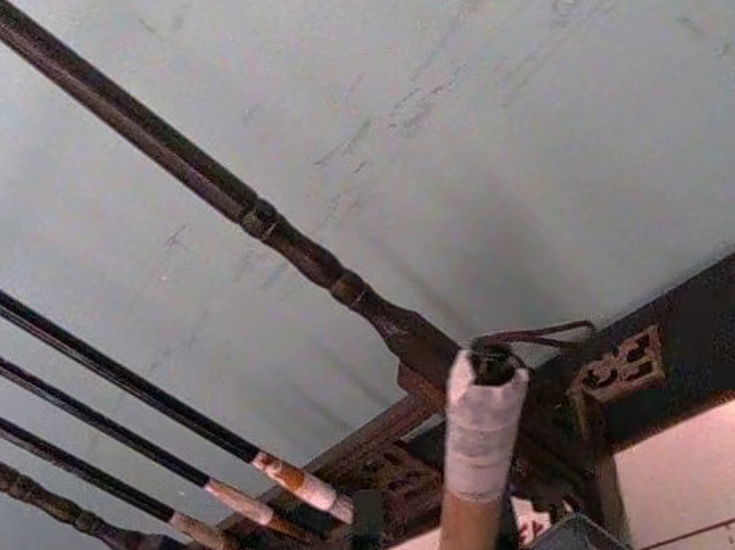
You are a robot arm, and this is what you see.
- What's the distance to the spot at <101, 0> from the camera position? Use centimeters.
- about 30 centimeters
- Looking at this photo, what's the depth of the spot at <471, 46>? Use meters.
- about 0.29 meters
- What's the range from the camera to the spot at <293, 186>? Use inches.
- about 14 inches
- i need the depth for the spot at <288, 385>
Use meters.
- about 0.46 meters
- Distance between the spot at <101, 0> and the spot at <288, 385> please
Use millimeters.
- about 267 millimeters
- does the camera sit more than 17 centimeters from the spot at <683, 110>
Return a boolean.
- true
